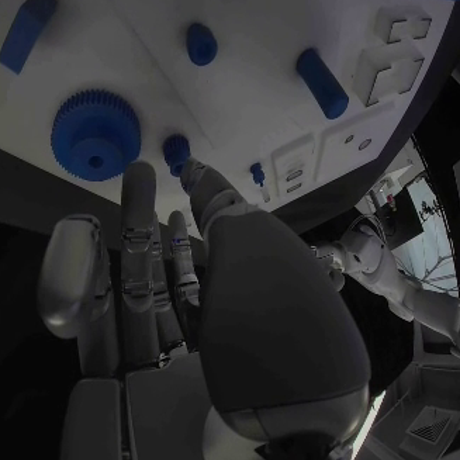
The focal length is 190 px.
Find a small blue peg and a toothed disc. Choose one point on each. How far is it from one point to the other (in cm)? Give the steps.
Small blue peg: pixel (175, 154), depth ≈ 14.1 cm
Toothed disc: pixel (96, 135), depth ≈ 9.3 cm
Difference across the image ≈ 3.9 cm
Depth difference = 14.1 − 9.3 = 4.8 cm
Straight-line distance = √(difference across the image² + depth difference²) = √(3.9² + 4.8²) = 6.2 cm
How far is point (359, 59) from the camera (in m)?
0.110
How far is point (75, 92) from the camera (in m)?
0.080
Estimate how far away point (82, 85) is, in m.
0.079
